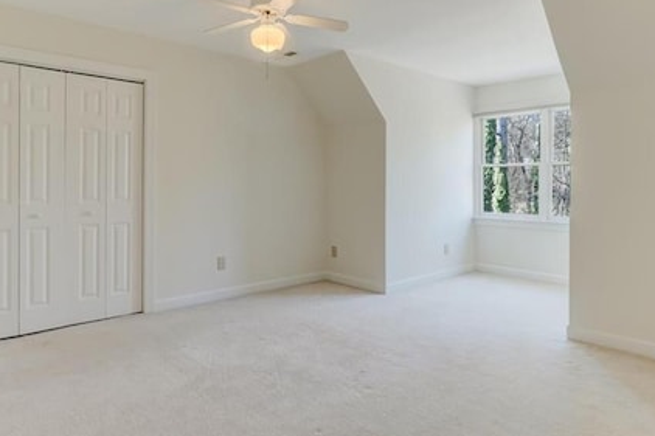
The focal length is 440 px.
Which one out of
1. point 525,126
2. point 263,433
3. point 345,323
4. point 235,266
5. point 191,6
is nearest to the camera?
point 263,433

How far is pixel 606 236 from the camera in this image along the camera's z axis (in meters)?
3.38

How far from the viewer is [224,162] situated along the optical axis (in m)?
4.56

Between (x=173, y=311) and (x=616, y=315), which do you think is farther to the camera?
(x=173, y=311)

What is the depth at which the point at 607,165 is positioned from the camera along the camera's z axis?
3.32m

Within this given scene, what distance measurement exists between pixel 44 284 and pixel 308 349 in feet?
7.22

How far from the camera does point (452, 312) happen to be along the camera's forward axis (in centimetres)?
426

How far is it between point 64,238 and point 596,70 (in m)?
4.33

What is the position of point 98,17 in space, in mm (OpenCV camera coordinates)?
(-1863, -1632, 3447)

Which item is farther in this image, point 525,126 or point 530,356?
point 525,126

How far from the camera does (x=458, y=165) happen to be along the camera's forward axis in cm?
589

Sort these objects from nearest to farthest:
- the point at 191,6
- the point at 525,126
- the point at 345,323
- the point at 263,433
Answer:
1. the point at 263,433
2. the point at 191,6
3. the point at 345,323
4. the point at 525,126

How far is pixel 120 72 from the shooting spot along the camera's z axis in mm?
3769

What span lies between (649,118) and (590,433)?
85.8 inches

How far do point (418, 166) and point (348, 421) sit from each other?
350 cm

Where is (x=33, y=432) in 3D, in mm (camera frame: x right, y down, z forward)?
(-1429, 1028, 2223)

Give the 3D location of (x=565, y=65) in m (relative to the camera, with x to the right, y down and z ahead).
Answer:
(1.79, -1.15, 3.27)

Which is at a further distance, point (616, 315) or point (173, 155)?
point (173, 155)

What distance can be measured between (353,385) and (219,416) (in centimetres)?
80

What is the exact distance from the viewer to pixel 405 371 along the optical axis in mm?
2949

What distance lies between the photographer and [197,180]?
4.37 metres

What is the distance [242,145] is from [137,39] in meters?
1.43

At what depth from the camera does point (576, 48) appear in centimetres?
309
